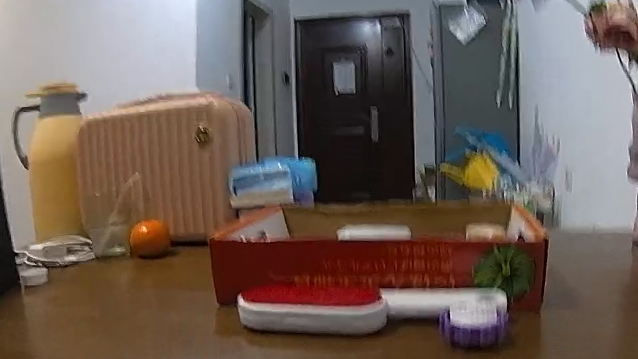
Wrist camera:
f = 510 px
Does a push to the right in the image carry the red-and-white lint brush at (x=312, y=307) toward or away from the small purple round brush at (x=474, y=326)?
toward
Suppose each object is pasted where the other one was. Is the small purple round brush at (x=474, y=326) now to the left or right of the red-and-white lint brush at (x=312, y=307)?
left
